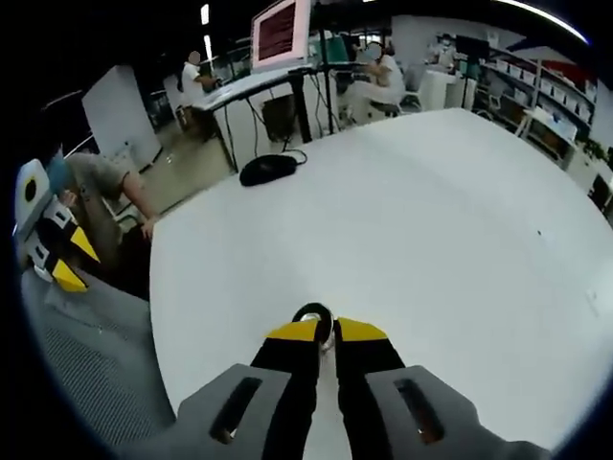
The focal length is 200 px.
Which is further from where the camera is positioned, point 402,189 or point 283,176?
point 283,176

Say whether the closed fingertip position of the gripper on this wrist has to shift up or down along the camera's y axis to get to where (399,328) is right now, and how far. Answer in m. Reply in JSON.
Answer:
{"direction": "down", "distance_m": 0.044}

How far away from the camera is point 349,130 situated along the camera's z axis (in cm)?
48.3

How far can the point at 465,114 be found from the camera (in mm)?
597

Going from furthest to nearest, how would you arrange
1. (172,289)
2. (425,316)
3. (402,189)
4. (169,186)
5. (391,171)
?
(169,186)
(391,171)
(402,189)
(172,289)
(425,316)

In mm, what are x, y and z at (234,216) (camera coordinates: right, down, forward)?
(-143, -21, 315)

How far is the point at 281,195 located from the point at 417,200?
22.1 centimetres

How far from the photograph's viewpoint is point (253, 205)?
32.6cm

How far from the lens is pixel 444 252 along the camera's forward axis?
22.0 centimetres

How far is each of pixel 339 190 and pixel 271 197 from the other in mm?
114

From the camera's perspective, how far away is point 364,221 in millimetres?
272

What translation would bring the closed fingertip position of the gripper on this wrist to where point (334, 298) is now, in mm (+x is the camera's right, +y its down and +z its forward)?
(4, 19, 78)

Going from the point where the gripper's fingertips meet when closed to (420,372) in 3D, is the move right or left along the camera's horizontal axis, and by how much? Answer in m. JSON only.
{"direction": "right", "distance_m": 0.024}

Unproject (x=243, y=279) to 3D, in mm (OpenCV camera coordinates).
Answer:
(-95, 63, 234)

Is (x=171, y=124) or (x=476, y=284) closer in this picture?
(x=476, y=284)

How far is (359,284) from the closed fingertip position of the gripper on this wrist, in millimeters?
91

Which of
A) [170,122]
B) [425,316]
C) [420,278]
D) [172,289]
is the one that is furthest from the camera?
[170,122]

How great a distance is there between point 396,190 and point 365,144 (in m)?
0.176

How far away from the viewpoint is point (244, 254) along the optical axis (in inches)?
10.24

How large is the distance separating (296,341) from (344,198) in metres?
0.251

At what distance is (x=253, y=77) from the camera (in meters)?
0.458

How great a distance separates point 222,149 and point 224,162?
51.0 cm

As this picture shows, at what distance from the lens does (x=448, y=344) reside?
0.489ft

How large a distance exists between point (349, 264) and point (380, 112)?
230.0 centimetres

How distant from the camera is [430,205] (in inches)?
10.87

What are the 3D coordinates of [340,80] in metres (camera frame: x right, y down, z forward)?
(0.246, -1.812, 1.976)

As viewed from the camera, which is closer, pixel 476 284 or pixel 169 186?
pixel 476 284
